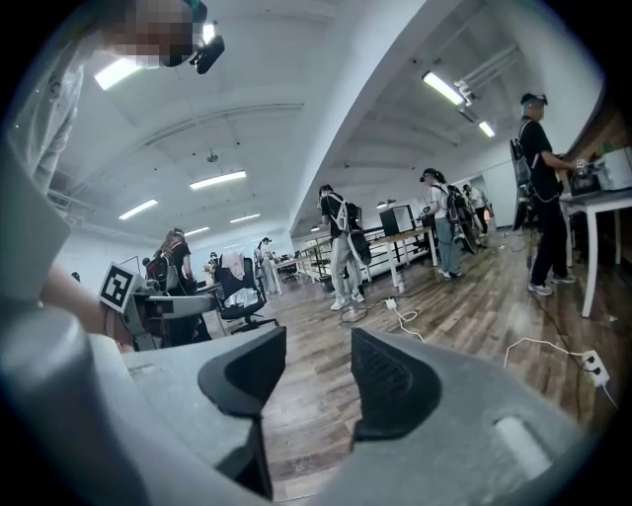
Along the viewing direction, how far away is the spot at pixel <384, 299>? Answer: Depth: 187.5 cm.
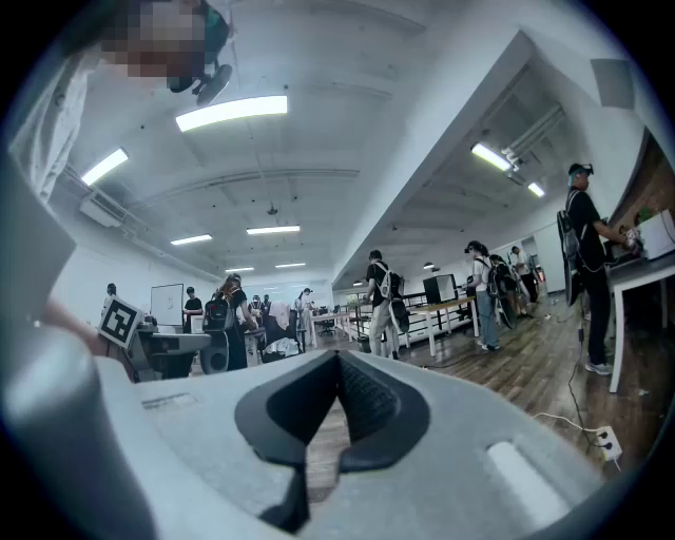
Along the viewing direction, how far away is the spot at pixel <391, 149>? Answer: Depth: 168.5 cm.
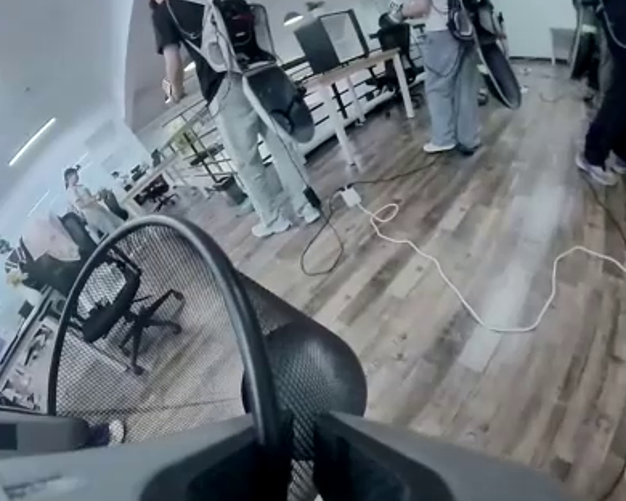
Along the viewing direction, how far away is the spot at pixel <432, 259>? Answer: Depth: 107.8 cm.
